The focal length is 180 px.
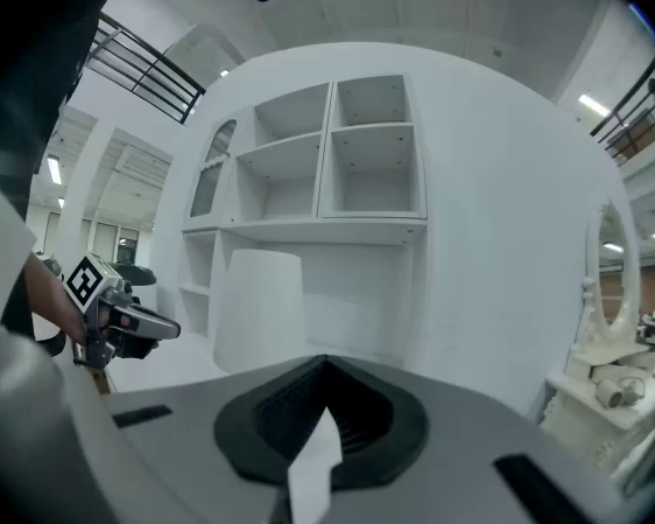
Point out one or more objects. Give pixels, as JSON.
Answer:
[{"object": "shade", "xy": [258, 308]}]

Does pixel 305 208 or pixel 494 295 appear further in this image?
pixel 305 208

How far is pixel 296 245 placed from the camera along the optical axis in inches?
30.30

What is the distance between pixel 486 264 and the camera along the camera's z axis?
0.504 m

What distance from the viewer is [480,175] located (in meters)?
0.541

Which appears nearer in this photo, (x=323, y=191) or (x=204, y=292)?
(x=323, y=191)

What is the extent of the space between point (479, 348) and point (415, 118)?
80.2cm

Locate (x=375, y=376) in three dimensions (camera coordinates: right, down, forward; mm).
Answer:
(23, 56, 75)

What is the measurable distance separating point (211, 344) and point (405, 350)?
73.4cm

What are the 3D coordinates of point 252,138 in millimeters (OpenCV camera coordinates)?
(-354, -578, 707)

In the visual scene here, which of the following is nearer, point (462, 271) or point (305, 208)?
point (462, 271)

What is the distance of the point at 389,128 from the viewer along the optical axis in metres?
0.446

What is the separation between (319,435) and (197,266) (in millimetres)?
857

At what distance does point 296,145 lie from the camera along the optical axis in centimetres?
57.6

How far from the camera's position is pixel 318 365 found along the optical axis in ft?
0.303

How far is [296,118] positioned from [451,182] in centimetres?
77.0

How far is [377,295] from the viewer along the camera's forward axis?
0.626m

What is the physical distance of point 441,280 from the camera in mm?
555
